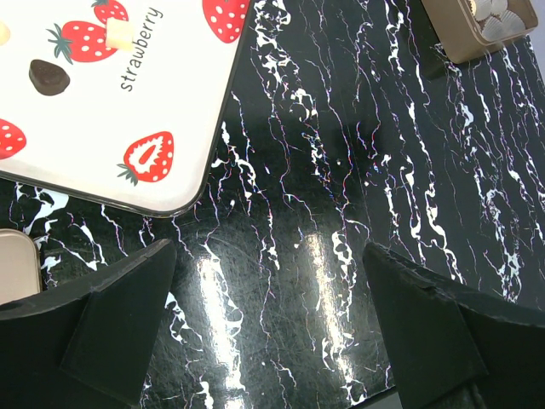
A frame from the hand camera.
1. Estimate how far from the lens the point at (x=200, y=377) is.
approximately 32.7 centimetres
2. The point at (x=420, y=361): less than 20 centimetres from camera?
yes
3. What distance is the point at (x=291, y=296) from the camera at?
approximately 37.8 centimetres
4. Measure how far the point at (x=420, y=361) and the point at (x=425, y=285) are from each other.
approximately 2.2 centimetres
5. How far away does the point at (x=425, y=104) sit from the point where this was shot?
approximately 51.9 centimetres
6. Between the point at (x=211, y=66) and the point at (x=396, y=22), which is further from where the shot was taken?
the point at (x=396, y=22)
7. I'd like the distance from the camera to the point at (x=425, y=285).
approximately 9.4 centimetres
